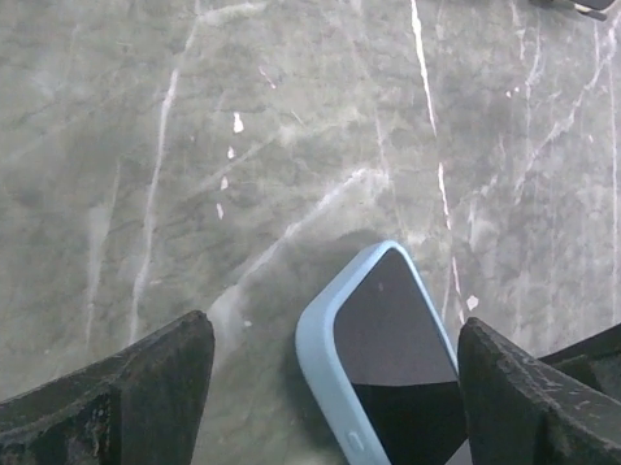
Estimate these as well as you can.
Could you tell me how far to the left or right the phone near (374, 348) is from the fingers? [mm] 12 mm to the right.
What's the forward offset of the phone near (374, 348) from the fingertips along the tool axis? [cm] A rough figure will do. 1 cm.
